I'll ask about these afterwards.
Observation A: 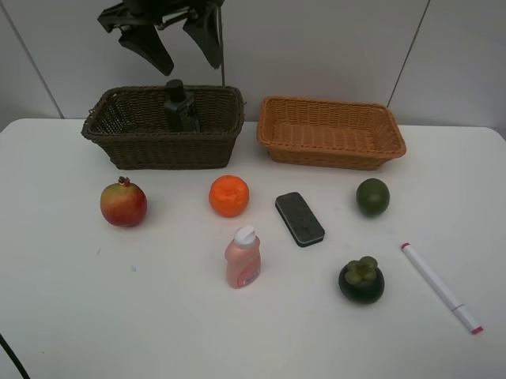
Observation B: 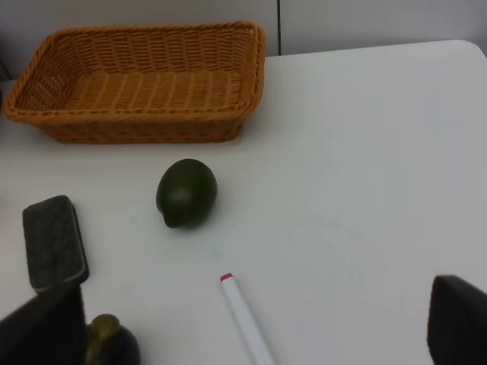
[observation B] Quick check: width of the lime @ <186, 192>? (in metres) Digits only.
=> 0.059
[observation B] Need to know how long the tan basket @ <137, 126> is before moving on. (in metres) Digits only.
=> 0.299
